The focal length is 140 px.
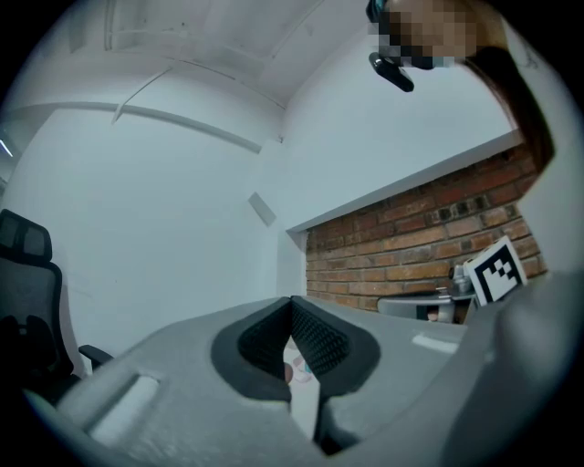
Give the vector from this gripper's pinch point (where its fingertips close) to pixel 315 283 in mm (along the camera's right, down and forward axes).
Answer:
(132, 253, 655)

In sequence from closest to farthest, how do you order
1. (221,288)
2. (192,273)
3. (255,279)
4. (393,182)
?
(393,182) → (192,273) → (221,288) → (255,279)

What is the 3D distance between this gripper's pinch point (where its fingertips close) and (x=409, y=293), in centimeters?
51.8

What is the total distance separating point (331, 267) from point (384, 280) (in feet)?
0.912

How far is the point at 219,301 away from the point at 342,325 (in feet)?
2.587

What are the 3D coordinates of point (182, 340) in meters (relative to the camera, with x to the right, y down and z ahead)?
(-0.049, 0.050, 0.042)

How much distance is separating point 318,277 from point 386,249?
40.7 centimetres

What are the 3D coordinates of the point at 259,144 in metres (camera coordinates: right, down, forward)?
(-0.263, -0.721, 1.030)

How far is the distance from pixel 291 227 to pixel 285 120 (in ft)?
4.249

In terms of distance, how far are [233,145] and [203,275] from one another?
3.160ft

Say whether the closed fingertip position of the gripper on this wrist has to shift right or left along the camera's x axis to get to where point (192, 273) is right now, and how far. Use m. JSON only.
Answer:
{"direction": "left", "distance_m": 0.519}

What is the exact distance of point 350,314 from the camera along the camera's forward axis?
7.3 centimetres

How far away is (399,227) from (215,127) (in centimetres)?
130.5

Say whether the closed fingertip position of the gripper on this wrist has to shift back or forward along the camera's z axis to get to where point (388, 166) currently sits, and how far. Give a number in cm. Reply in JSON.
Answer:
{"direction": "forward", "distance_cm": 27.6}

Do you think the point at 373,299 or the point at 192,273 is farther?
the point at 192,273

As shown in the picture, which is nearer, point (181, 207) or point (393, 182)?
point (393, 182)

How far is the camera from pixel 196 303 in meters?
0.579

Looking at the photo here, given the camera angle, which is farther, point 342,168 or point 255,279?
point 255,279

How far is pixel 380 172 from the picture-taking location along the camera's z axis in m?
0.411

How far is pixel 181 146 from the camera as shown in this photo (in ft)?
2.303

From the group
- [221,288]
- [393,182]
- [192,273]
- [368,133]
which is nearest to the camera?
[393,182]

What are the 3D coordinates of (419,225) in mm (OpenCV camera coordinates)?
(463, -18, 393)

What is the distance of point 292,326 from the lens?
9.7 centimetres

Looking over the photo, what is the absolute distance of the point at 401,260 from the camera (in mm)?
426

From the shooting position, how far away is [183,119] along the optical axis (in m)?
0.693

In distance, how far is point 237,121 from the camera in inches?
37.42

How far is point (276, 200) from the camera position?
2.890 feet
